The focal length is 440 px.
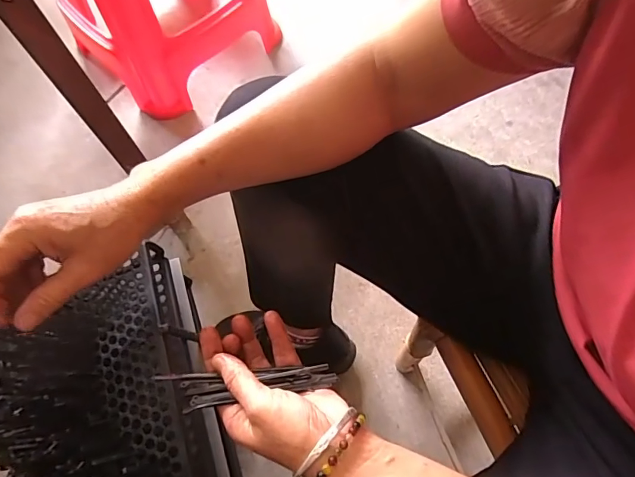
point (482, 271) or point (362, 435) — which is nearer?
point (362, 435)

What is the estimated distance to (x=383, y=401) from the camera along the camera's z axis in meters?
0.75

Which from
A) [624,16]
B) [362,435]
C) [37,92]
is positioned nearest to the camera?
[624,16]

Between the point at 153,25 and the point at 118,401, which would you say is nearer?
the point at 118,401

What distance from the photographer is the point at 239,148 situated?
342 millimetres

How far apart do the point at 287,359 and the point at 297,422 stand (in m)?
0.07

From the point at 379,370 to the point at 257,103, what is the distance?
551 millimetres

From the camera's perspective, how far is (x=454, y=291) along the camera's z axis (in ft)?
1.52

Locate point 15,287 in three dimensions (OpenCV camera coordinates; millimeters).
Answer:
(-232, 39, 342)

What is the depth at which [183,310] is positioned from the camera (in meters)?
0.46

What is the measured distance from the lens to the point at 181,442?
0.33 meters

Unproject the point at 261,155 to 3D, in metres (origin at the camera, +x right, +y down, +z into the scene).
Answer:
(-0.043, -0.063, 0.349)

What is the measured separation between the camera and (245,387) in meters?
0.30

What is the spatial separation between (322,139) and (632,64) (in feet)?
0.67

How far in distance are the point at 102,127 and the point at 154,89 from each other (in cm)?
47.2

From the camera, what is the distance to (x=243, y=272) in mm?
850

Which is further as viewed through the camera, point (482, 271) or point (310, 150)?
point (482, 271)

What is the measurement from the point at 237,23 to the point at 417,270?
2.572ft

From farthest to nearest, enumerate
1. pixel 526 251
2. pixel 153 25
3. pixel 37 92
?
pixel 37 92
pixel 153 25
pixel 526 251

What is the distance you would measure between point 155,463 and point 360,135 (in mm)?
306

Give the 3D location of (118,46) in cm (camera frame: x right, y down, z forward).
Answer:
(-40.6, -38.8, 93.9)

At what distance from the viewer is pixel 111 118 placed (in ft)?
2.06

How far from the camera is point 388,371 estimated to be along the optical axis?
2.514 feet
